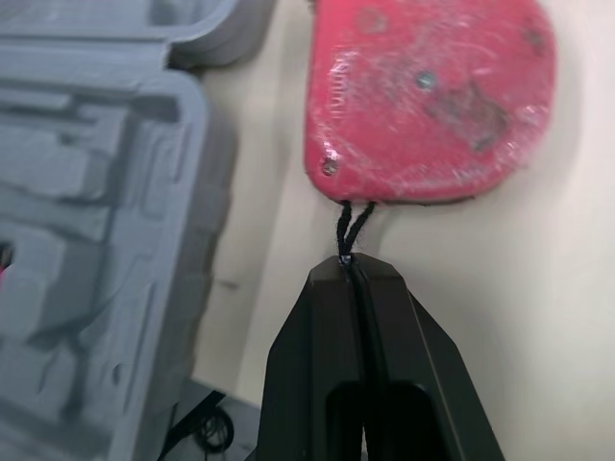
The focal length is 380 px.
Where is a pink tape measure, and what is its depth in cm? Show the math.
Pixel: (430, 103)
Opposite edges: (307, 101), (553, 101)
Span in the image = 553 - 307 = 246 px
Physical span ≈ 5.5 cm
Distance = focal length * physical span / span in the image = 380 * 5.5 / 246 = 8.5 cm
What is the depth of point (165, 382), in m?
0.103
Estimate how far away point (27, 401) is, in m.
0.117
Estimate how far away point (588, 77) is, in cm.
8.9
